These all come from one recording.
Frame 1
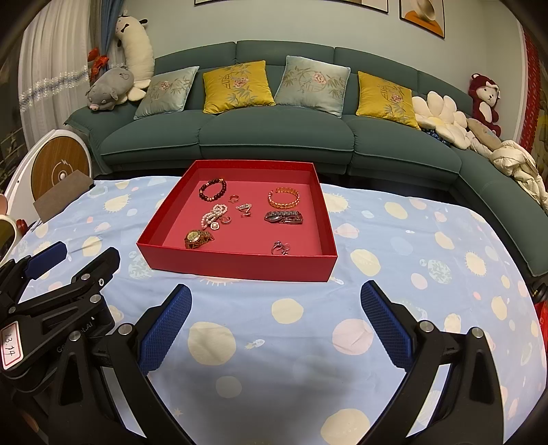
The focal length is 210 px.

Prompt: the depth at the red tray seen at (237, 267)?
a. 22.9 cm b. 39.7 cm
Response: a

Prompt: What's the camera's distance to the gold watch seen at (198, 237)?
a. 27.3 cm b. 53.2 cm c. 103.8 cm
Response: a

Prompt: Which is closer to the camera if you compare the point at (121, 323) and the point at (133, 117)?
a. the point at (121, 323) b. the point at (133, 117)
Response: a

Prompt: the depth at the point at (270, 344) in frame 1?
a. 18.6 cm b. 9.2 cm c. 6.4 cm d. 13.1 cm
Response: a

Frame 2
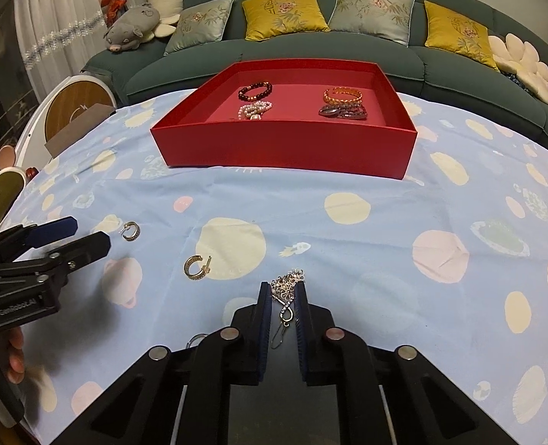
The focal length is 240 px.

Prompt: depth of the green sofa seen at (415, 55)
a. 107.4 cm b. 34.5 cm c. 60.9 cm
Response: c

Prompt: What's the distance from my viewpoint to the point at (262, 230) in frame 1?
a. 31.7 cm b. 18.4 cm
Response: a

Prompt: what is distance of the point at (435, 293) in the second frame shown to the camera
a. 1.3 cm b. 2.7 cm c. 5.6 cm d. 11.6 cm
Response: d

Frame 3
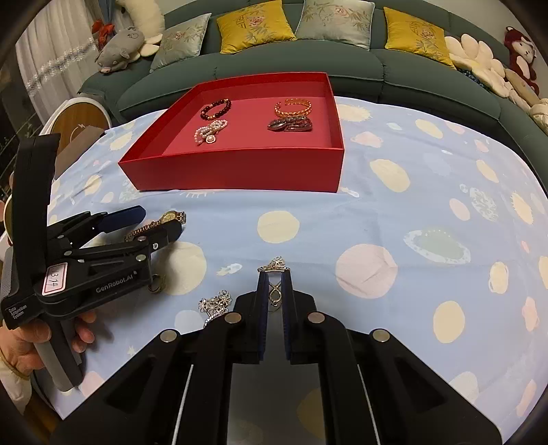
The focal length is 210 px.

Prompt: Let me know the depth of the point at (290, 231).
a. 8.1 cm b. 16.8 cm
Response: b

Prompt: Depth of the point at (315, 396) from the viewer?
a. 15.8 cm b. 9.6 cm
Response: b

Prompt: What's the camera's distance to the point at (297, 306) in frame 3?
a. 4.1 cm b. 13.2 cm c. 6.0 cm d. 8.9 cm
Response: d

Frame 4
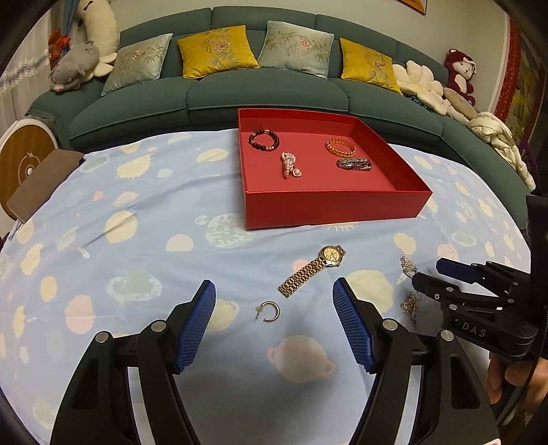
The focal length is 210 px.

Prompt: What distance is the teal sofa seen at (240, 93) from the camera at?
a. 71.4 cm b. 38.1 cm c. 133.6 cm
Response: a

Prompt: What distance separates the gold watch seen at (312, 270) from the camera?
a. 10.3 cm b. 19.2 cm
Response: b

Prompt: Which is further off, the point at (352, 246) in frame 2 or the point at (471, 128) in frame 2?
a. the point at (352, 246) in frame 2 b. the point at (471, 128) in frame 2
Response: b

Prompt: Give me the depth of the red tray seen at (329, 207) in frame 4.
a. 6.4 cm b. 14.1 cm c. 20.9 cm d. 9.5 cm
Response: c

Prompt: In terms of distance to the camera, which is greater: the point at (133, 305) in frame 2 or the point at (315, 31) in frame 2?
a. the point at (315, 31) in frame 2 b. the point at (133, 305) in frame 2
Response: a

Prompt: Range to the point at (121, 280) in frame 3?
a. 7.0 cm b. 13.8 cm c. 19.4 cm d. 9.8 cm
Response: d

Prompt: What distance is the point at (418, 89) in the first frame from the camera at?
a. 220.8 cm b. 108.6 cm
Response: b

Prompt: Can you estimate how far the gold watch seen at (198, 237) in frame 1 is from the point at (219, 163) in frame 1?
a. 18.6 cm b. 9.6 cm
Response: a

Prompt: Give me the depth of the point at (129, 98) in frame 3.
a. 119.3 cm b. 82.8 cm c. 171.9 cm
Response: b

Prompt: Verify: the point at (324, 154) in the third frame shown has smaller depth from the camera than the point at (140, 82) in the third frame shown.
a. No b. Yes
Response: b

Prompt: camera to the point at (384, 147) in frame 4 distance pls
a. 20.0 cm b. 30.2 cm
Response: b

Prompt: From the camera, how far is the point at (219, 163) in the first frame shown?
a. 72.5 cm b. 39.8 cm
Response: b

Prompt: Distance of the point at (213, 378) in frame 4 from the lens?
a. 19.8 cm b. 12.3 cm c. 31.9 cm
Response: b

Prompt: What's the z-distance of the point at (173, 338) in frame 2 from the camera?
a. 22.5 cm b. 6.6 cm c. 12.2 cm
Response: c

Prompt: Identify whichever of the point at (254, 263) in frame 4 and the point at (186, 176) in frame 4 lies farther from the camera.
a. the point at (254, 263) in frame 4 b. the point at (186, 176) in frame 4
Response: b

